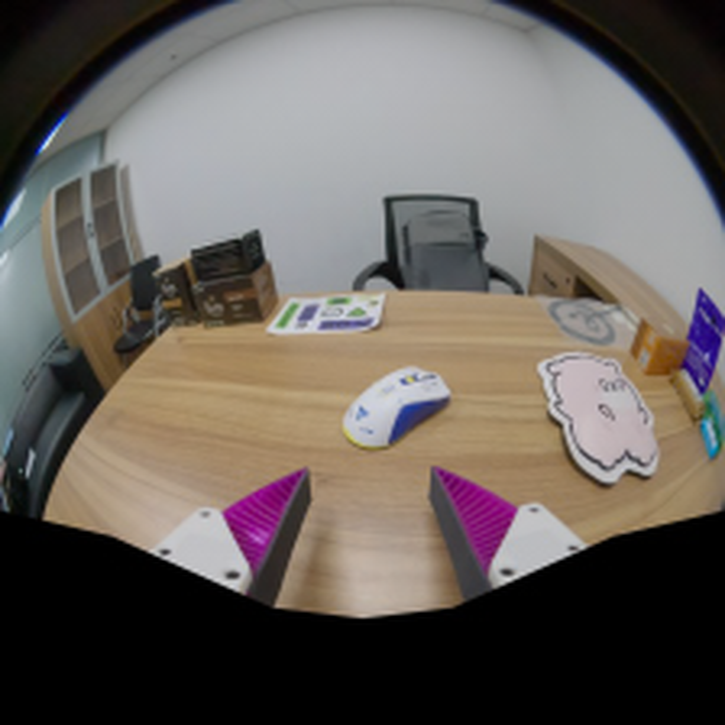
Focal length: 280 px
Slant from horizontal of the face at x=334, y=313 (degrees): 0°
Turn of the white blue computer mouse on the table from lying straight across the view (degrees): 33°
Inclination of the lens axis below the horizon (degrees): 37°
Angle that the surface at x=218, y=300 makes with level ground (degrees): 89°
